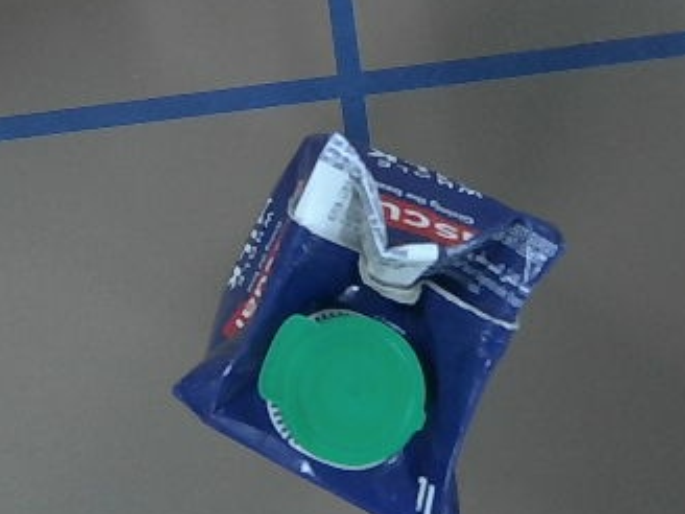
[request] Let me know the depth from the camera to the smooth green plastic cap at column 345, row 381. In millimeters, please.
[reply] 203
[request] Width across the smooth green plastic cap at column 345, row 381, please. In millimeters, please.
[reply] 34
